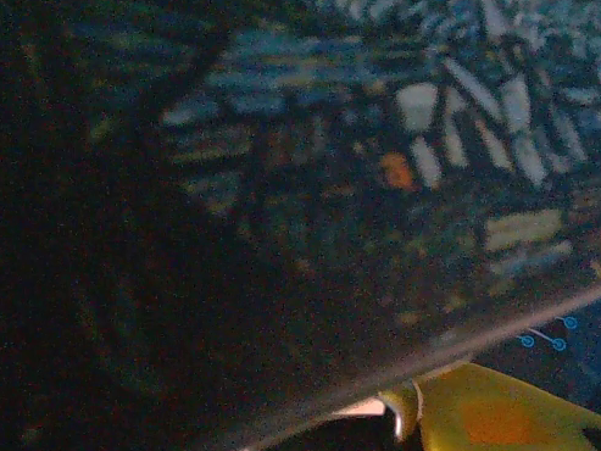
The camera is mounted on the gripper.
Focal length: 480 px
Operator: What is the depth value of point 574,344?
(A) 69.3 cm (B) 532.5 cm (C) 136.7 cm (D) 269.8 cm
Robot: (A) 69.3 cm
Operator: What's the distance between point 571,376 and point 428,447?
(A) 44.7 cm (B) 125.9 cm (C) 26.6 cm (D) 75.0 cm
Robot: (D) 75.0 cm
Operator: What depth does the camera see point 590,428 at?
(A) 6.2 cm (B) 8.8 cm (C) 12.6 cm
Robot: (A) 6.2 cm
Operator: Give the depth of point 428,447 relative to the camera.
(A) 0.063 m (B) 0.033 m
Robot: (A) 0.063 m
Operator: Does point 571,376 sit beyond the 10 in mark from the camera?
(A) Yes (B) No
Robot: (A) Yes
